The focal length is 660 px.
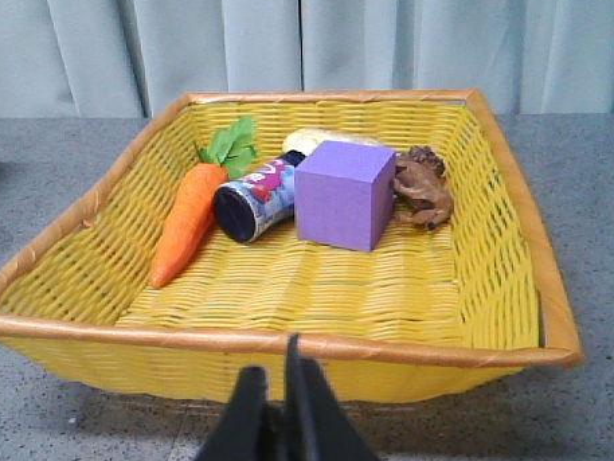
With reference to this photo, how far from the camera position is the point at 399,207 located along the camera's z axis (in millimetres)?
527

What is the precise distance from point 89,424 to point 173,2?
0.514m

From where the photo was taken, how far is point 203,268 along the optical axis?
1.571 ft

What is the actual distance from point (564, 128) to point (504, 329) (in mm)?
436

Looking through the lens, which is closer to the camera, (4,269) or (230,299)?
(4,269)

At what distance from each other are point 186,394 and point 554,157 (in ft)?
1.494

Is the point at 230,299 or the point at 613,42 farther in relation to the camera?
the point at 613,42

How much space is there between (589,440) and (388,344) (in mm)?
131

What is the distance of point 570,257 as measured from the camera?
49.4 cm

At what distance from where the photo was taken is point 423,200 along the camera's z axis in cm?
51.2

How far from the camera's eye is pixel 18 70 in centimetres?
78.2

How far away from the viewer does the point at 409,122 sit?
2.058 feet

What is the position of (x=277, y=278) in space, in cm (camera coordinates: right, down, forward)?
(-2.1, 3.4, 46.4)

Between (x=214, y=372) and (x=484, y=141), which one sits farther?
(x=484, y=141)

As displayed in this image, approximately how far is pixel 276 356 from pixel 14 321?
124 millimetres

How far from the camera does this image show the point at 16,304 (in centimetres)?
34.6

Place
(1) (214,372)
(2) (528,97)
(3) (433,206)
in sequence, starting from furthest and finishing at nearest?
1. (2) (528,97)
2. (3) (433,206)
3. (1) (214,372)

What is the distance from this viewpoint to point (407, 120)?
62.7 centimetres

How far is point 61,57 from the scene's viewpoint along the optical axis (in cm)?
76.9

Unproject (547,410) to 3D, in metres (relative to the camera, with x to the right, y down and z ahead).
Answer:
(0.128, 0.096, 0.363)

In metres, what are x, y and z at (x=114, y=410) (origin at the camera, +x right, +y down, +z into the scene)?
(-0.108, 0.101, 0.368)

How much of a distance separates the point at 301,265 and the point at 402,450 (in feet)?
0.563

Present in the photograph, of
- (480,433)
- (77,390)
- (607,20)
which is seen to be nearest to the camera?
(480,433)
